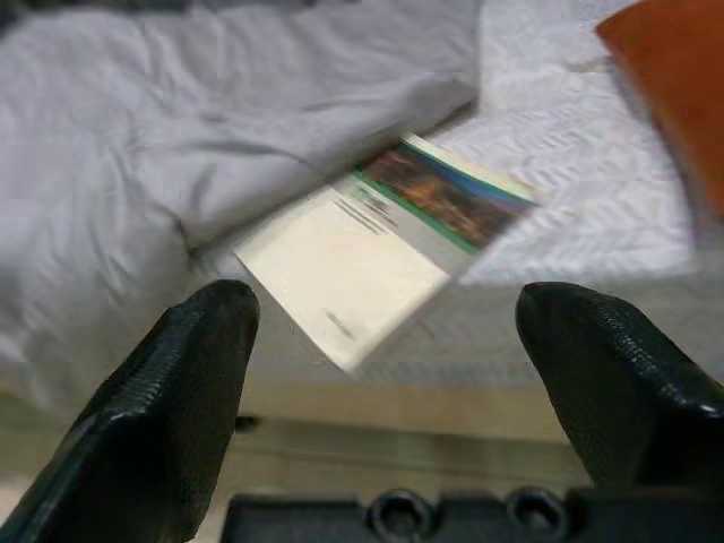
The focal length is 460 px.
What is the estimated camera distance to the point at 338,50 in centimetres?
88.7

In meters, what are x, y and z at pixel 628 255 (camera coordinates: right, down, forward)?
(0.256, -0.010, 0.430)

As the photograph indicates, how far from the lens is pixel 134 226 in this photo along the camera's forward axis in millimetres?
481

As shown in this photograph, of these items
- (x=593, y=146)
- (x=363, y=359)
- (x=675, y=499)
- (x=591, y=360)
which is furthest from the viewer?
(x=593, y=146)

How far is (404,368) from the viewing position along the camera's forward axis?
0.550 metres

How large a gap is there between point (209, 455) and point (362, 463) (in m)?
0.776

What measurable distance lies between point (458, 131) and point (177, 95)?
54.0 cm

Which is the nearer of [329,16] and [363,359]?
[363,359]

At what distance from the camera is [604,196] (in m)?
0.477

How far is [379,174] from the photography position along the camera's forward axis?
21.98 inches

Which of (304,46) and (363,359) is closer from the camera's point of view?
(363,359)

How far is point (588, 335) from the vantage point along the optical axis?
0.246ft

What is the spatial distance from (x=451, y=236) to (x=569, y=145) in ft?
0.696

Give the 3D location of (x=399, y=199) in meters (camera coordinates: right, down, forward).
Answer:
(0.046, -0.076, 0.525)

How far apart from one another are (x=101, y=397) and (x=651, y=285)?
47.6cm

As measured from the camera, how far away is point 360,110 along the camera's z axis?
569mm

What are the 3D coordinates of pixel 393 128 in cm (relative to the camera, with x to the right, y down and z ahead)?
(4.2, -17.4, 57.6)

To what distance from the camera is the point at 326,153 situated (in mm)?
537

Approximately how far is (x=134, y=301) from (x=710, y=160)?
577 millimetres

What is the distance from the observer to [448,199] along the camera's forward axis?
0.512 metres

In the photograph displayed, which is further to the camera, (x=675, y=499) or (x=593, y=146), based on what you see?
(x=593, y=146)

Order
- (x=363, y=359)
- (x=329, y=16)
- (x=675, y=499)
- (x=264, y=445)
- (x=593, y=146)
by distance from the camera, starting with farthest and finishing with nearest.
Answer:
1. (x=329, y=16)
2. (x=264, y=445)
3. (x=593, y=146)
4. (x=363, y=359)
5. (x=675, y=499)

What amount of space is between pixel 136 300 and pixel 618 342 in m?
0.516
